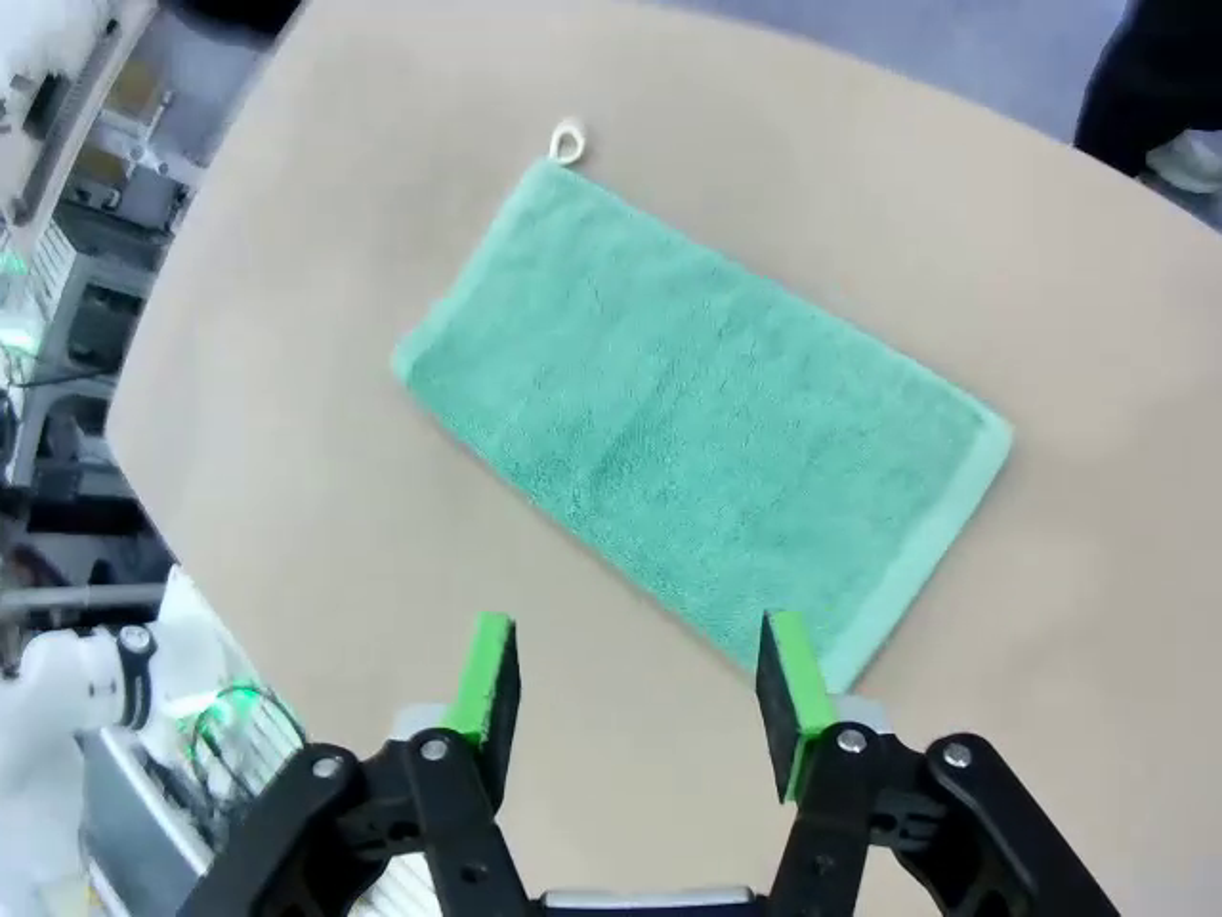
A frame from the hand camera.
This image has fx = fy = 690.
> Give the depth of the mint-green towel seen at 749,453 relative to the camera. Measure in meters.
Its depth is about 0.355 meters.
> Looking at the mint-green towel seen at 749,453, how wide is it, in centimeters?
I'd estimate 17.3 centimeters.
